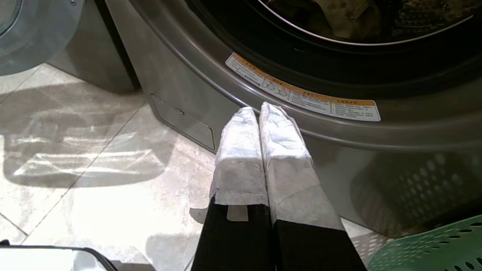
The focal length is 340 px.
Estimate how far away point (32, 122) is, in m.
0.85
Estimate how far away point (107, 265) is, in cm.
48.1
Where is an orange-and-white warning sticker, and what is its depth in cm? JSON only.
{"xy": [304, 94], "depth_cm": 49.4}
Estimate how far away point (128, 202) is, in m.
0.75
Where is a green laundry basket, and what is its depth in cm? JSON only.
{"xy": [466, 262], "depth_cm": 54.5}
